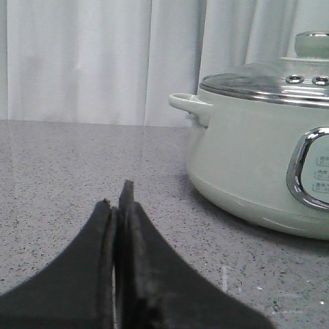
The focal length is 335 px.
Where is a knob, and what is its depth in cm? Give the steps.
Position in the image: (318, 43)
Edges: (317, 31), (317, 58)
Size in the image = 58 - 31 = 27 px
Real size ≈ 2.7 cm
Depth = focal length × real size / size in the image = 335 × 2.7 / 27 = 33.5 cm
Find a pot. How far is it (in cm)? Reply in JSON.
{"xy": [265, 157], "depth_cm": 30.6}
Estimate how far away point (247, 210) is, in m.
0.33
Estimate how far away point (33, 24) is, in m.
0.71
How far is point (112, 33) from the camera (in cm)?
72.4
